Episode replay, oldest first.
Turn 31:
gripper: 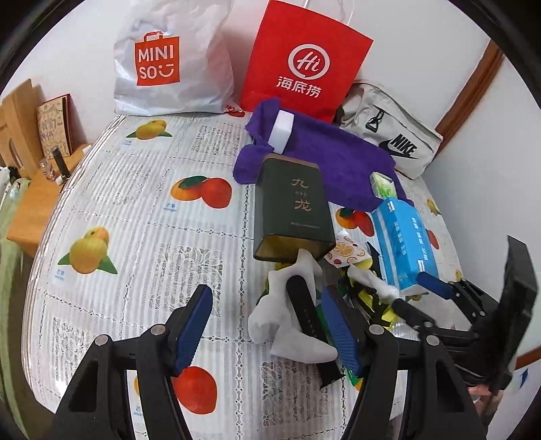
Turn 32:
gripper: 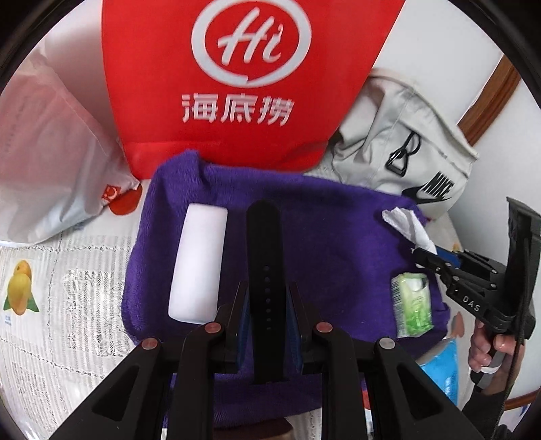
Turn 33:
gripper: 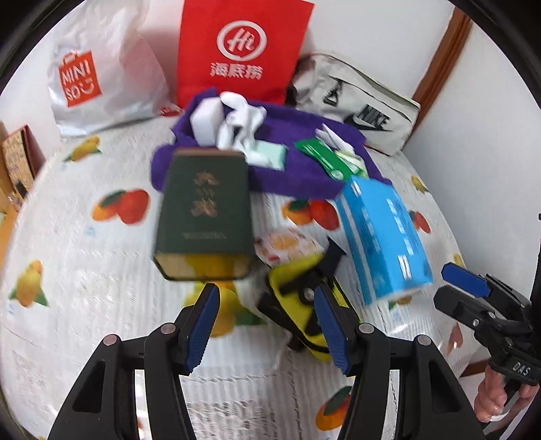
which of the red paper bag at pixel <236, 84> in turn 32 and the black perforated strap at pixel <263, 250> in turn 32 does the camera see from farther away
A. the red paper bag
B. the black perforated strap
A
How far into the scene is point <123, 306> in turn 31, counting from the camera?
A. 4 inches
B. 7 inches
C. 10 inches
B
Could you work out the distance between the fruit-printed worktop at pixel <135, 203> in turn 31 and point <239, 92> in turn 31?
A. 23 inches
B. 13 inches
B
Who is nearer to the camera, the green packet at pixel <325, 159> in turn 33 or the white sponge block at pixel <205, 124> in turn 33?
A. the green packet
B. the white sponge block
B
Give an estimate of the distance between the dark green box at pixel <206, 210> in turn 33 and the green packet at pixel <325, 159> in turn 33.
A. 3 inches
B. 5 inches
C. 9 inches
C
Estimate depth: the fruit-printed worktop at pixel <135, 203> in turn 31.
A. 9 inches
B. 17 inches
A
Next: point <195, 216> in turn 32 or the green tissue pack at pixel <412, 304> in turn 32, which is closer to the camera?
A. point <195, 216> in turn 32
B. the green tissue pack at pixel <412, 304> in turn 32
A
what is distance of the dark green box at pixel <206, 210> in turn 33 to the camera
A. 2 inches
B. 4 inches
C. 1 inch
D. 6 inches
D
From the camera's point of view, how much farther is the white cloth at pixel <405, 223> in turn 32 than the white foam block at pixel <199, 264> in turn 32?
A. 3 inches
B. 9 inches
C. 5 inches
A
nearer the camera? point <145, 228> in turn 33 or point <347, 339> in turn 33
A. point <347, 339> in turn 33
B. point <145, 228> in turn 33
A
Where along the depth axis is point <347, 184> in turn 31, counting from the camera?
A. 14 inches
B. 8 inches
A
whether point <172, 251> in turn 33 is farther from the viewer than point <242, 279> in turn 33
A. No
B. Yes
A
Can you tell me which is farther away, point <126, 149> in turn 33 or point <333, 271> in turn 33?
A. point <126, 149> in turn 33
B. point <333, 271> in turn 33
A
